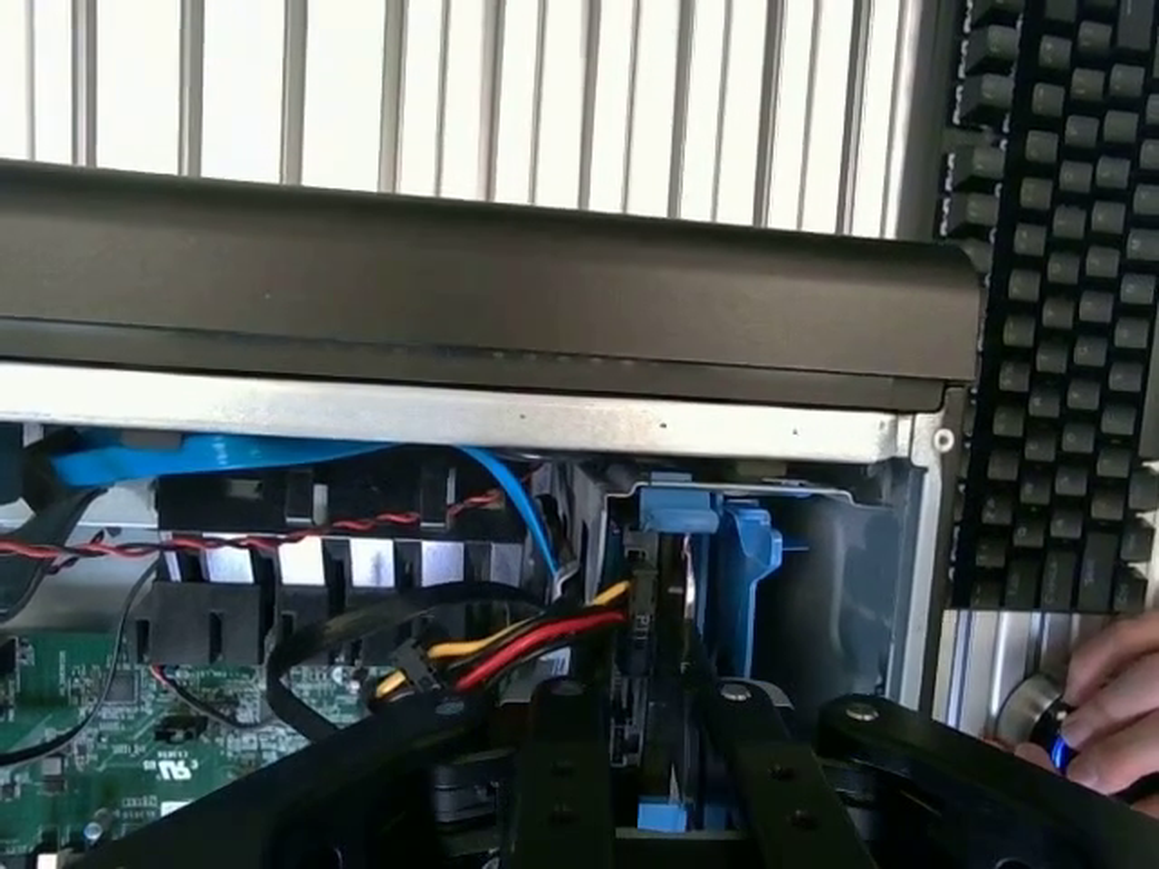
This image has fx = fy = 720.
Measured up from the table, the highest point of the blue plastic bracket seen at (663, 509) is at 17 cm.
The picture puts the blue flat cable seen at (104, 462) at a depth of 15 cm.
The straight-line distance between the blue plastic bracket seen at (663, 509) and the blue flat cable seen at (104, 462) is 12 cm.
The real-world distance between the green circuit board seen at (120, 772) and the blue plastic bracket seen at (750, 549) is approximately 27 cm.
